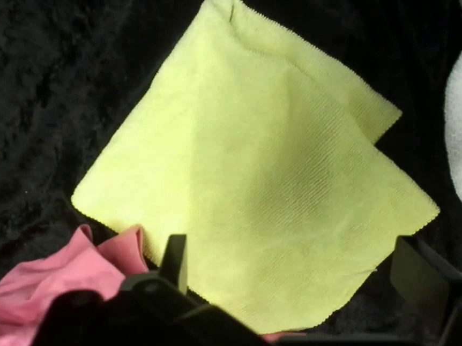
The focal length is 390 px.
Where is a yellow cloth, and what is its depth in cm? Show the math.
Pixel: (259, 160)
Endpoints: (146, 93), (385, 258)
Span in the image = √((385 - 146)² + (258 - 93)²) = 290 px
Actual span ≈ 18.4 cm
Distance from the camera = focal length · actual span / span in the image = 390 · 18.4 / 290 = 24.7 cm
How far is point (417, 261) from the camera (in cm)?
14.2
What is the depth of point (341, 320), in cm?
29.1
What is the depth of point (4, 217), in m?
0.289
